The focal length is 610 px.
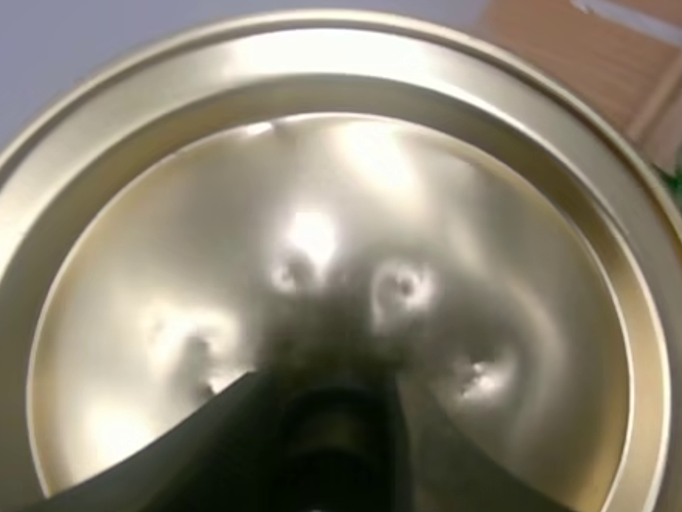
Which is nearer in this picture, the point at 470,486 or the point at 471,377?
the point at 470,486

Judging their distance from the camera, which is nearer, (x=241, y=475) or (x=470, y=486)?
(x=470, y=486)

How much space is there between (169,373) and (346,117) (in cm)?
7.4

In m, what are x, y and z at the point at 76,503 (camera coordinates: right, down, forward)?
(-0.032, 0.030, 0.075)

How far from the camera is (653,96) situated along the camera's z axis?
348mm

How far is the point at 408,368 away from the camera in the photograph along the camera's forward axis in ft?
0.470

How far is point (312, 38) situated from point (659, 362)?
0.367 feet

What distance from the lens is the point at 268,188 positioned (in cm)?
14.8

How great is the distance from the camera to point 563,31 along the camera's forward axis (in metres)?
0.407

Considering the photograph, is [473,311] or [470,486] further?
[473,311]

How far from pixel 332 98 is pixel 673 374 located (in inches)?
4.11

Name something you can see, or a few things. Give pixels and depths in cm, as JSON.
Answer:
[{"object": "dark round knob", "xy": [330, 486], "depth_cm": 11.1}]

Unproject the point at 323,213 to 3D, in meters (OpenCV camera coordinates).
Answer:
(-0.004, -0.010, 0.146)

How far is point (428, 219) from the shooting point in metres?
0.144

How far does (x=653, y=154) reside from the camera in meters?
0.355

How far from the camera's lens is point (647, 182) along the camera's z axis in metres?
0.134

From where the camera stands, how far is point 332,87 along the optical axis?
14.3 centimetres

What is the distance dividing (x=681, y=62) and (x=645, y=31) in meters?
0.048
